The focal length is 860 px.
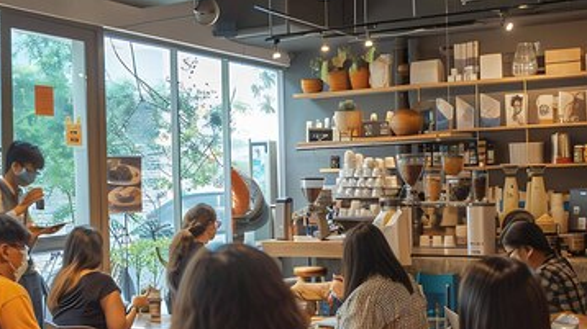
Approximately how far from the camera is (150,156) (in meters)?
8.13

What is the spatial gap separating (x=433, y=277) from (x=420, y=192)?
1.47 metres

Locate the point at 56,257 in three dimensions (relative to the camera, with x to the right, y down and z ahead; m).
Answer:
(-1.88, 0.74, 6.81)

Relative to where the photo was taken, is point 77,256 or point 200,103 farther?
point 200,103

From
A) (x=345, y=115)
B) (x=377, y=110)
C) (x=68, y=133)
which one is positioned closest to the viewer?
(x=68, y=133)

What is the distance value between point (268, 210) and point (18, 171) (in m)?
4.04

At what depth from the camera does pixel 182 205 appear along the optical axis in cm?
854

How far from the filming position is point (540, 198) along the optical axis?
714 centimetres

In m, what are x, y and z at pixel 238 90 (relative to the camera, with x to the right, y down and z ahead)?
(-0.61, -0.81, 9.57)

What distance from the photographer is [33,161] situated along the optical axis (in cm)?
568

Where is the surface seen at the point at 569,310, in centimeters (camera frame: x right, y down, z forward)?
(135, 71, 421)

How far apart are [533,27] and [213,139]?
3465 millimetres

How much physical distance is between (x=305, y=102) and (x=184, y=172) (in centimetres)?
211

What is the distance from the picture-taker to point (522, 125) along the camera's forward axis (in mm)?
8579

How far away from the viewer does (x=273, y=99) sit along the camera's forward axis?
10246 millimetres

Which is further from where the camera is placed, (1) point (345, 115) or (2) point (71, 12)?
(1) point (345, 115)

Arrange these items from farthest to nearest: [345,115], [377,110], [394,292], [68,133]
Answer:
1. [377,110]
2. [345,115]
3. [68,133]
4. [394,292]

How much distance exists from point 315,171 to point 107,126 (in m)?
3.36

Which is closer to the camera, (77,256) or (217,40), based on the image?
(77,256)

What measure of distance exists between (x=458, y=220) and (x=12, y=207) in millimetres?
3168

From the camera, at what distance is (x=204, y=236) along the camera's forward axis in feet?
17.4

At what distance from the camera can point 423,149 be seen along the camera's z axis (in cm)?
778

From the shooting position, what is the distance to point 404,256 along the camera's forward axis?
6102 millimetres
